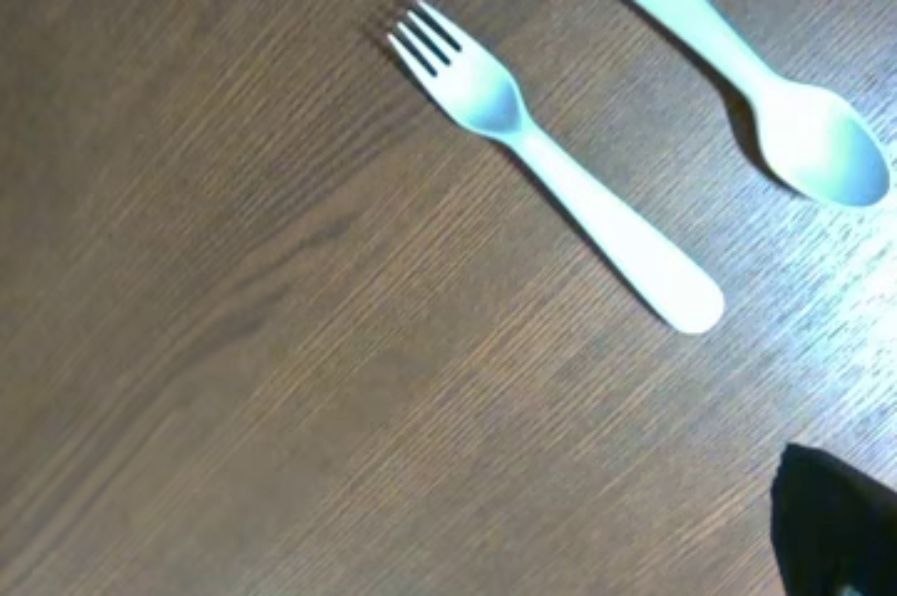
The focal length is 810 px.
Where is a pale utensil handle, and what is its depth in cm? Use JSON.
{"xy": [662, 274], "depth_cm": 29.5}
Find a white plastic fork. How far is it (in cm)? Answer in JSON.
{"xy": [468, 83], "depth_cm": 29.2}
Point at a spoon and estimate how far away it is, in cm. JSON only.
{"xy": [823, 152], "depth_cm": 28.4}
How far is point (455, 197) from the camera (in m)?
0.303
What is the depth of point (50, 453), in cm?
33.3
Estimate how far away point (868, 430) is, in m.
0.304
